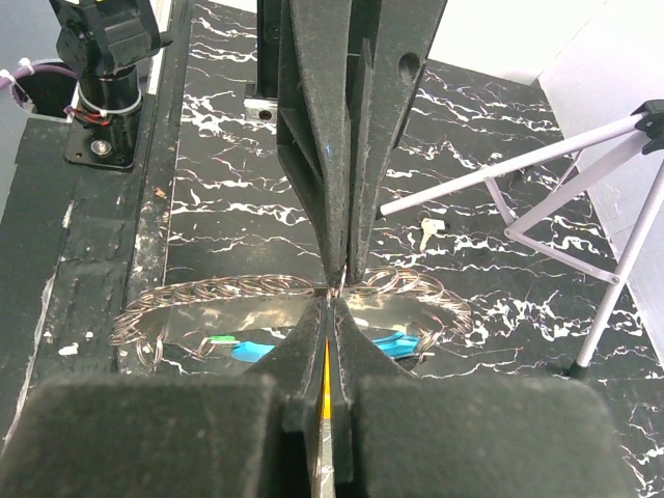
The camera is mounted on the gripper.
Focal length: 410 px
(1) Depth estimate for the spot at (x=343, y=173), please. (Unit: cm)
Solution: 14.6 cm
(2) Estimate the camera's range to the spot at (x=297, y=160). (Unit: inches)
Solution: 7.1 in
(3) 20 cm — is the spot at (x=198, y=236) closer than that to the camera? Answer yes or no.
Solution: no
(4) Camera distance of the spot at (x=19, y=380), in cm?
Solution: 34.1 cm
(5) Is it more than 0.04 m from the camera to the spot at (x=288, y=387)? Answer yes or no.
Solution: yes
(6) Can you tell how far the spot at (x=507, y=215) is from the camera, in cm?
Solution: 54.9 cm
